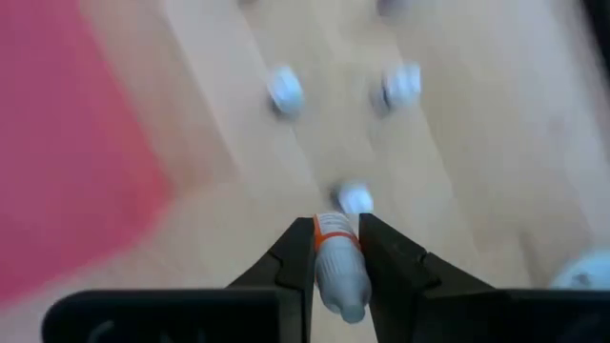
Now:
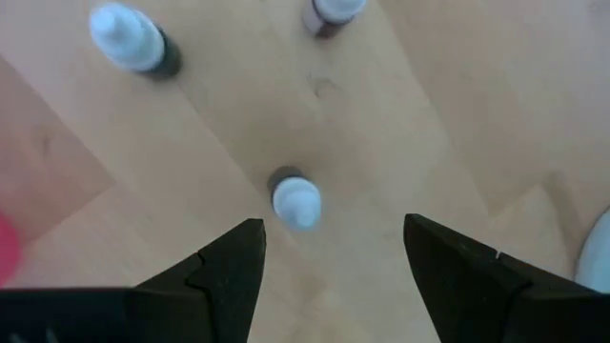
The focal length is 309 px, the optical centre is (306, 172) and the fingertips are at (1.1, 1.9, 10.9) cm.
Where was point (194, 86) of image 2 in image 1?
[300, 126]
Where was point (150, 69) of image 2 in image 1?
[288, 112]
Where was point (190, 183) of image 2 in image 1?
[281, 185]
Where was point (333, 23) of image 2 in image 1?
[391, 107]
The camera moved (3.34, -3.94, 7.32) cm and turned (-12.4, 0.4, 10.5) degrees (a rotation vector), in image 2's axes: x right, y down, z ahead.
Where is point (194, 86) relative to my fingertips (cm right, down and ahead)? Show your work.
In image 1: (300, 126)
Lens distortion: small
Corrected for the turn = (300, 126) rotated by (12.4, -0.4, -10.5) degrees = (282, 57)
Parallax in x = 282 - 194 = 88 px
Pixels from centre = 282 - 306 = -24 px
Depth = (focal length × move right - pixels from centre × move ahead) / parallax = (309 × 3.34 - (-24) × 7.32) / 88 = (1032.06 - (-175.68)) / 88 = 1207.74 / 88 = 13.7 cm
Right of the camera = (x - centre x) × depth / focal length = (194 - 306) × 13.7 / 309 = -5.0 cm
Down from the camera = (y - centre y) × depth / focal length = (86 - 172) × 13.7 / 309 = -3.8 cm
From the fingertips = (right, down, depth) - fingertips = (-5.0, -3.8, 13.7) - (1.1, 1.9, 10.9) = (-6.1, -5.7, 2.8) cm
Is that point where the fingertips would close? no
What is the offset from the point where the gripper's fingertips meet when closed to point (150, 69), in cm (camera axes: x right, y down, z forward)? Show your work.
In image 1: (288, 112)
Lens distortion: small
Corrected for the turn = (288, 112) rotated by (12.4, -0.4, -10.5) degrees = (267, 44)
Parallax in x = 267 - 150 = 117 px
Pixels from centre = 267 - 306 = -39 px
Depth = (focal length × move right - pixels from centre × move ahead) / parallax = (309 × 3.34 - (-39) × 7.32) / 117 = (1032.06 - (-285.48)) / 117 = 1317.54 / 117 = 11.3 cm
Right of the camera = (x - centre x) × depth / focal length = (150 - 306) × 11.3 / 309 = -5.7 cm
Down from the camera = (y - centre y) × depth / focal length = (69 - 172) × 11.3 / 309 = -3.8 cm
From the fingertips = (right, down, depth) - fingertips = (-5.7, -3.8, 11.3) - (1.1, 1.9, 10.9) = (-6.8, -5.7, 0.4) cm
Is that point where the fingertips would close? no
